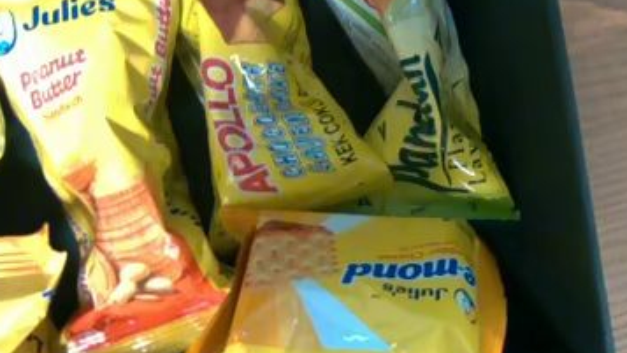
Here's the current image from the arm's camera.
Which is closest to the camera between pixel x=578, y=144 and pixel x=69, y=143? Pixel x=578, y=144 is closer to the camera.
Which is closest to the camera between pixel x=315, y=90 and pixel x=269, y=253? Pixel x=269, y=253 is closer to the camera.
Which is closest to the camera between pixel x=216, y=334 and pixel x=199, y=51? Pixel x=216, y=334 is closer to the camera.
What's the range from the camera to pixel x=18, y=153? Roughly 189 mm from the viewpoint.
